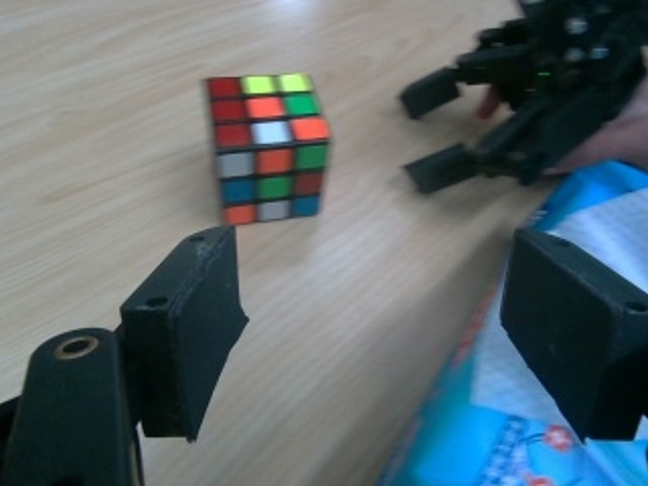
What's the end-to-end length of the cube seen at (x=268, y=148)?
76 millimeters
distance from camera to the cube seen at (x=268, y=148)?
205 millimeters
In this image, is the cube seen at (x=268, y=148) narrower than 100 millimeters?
yes
